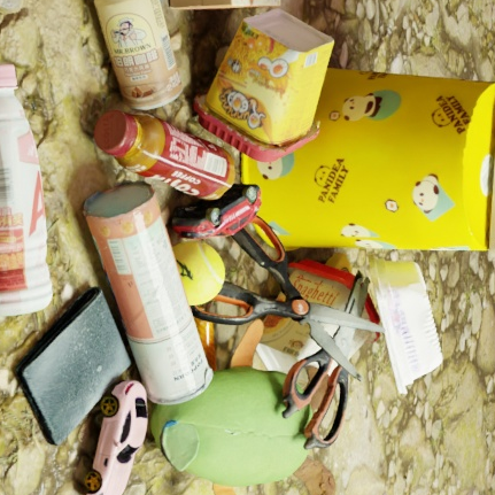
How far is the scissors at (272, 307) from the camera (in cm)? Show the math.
Opposite edges: (212, 294), (360, 377)
Actual span parallel to the image plane: about 18.2 cm
Apparent span = sqrt((360 - 212)^2 + (377 - 294)^2) = 170 px
Focal length: about 1050 px
Depth = focal length * actual span / apparent span = 1050 * 18.2 / 170 = 112.4 cm
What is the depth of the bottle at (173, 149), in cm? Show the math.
Opposite edges: (97, 119), (231, 186)
Actual span parallel to the image plane: about 14.5 cm
Apparent span = sqrt((231 - 97)^2 + (186 - 119)^2) = 150 px
Depth = focal length * actual span / apparent span = 1050 * 14.5 / 150 = 101.5 cm
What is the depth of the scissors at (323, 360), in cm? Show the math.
Opposite edges: (367, 279), (304, 448)
Actual span parallel to the image plane: about 19.6 cm
Apparent span = sqrt((367 - 304)^2 + (448 - 279)^2) = 180 px
Depth = focal length * actual span / apparent span = 1050 * 19.6 / 180 = 114.3 cm
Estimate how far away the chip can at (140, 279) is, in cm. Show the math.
Opposite edges: (113, 187), (187, 401)
Actual span parallel to the image plane: about 21.6 cm
Apparent span = sqrt((187 - 113)^2 + (401 - 187)^2) = 226 px
Depth = focal length * actual span / apparent span = 1050 * 21.6 / 226 = 100.4 cm
